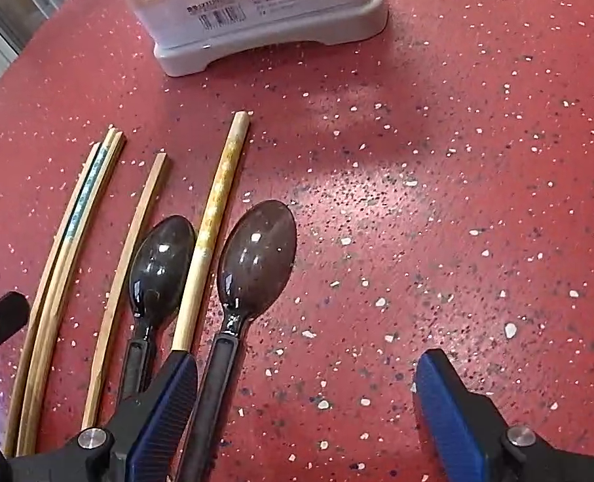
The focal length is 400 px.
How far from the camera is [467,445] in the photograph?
0.235 ft

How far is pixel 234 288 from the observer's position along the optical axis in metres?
0.16

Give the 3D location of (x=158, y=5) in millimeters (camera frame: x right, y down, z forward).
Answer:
(-83, -142, 202)

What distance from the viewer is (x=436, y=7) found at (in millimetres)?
220

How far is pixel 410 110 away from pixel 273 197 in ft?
0.26

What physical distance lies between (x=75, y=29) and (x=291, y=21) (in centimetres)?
36.6

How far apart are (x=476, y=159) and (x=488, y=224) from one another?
33 millimetres

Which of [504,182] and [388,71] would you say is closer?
[504,182]

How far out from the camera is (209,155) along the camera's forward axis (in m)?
0.21

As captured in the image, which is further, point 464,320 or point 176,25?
point 176,25

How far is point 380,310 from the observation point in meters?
0.14

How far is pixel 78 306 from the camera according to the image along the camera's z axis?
186 mm

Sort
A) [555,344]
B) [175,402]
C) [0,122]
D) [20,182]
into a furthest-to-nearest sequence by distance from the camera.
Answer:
1. [0,122]
2. [20,182]
3. [555,344]
4. [175,402]

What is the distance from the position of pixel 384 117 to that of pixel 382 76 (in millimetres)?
31

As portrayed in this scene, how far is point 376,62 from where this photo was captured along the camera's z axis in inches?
8.14

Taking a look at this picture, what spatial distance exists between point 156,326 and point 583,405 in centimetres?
17.3

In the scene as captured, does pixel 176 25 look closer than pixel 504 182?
No

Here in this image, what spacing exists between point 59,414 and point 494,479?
0.19 metres

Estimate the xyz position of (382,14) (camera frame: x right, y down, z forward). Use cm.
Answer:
(5.1, -13.7, 21.1)

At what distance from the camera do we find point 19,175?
27.0 centimetres

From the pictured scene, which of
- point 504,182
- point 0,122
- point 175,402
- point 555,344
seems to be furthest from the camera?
point 0,122

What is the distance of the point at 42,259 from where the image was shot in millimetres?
212

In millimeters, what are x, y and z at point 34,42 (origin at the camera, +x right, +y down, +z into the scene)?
(-395, -303, 457)
